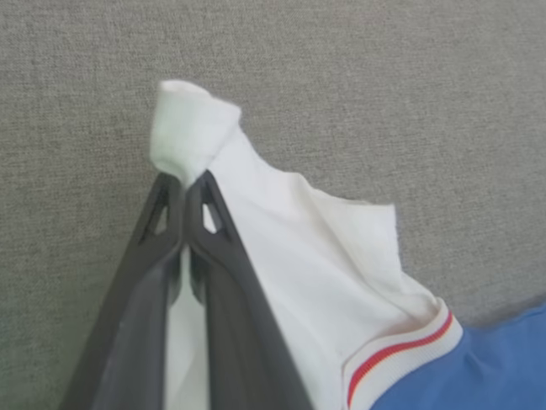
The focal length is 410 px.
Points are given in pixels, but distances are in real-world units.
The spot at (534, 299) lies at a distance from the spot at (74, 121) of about 22.1 cm.
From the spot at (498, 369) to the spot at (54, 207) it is 19.6 cm.
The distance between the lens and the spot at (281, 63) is 17.4 cm.
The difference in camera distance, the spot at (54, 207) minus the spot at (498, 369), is -8.3 cm.
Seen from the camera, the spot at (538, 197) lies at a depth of 23.6 cm.
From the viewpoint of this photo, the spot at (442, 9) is 23.1 cm away.
